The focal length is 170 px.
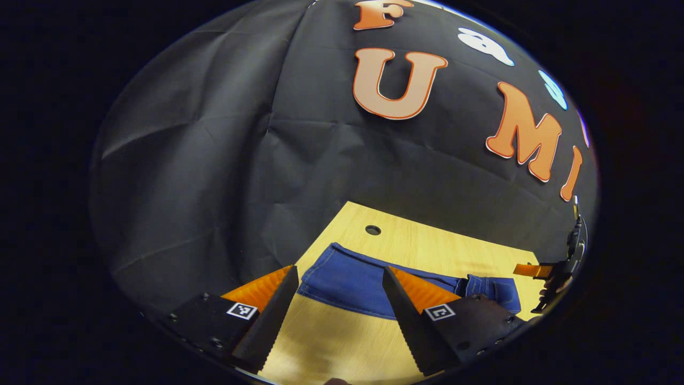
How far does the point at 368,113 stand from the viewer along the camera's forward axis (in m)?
0.52

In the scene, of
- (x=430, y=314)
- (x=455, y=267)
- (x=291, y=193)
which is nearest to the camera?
(x=430, y=314)

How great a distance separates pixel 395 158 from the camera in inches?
22.80

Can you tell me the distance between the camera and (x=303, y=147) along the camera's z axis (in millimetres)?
628

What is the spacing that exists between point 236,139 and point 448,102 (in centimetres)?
69.1

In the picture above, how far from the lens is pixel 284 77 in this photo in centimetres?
45.2

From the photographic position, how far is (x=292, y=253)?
0.81m

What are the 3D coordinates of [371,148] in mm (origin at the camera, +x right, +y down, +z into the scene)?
(103, -202, 593)

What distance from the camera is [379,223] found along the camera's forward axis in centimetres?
65.5

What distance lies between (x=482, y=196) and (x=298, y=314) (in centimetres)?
73.4

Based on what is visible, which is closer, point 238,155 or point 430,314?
point 430,314

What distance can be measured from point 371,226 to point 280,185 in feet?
1.38

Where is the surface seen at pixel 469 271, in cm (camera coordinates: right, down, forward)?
(45.6, 30.3, 43.2)

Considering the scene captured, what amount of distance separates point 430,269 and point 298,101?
2.611 feet

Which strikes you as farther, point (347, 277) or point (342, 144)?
point (342, 144)

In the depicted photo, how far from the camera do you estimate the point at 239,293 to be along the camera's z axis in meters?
0.09

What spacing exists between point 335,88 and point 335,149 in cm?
26.9

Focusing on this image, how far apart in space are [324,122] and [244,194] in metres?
0.43

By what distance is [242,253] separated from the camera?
64.6cm

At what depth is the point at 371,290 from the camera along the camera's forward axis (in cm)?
36.0

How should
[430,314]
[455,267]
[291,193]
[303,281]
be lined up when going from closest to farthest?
[430,314]
[303,281]
[455,267]
[291,193]

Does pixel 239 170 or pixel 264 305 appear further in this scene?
pixel 239 170

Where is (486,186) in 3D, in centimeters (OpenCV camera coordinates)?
(54.0, -4.4, 47.5)
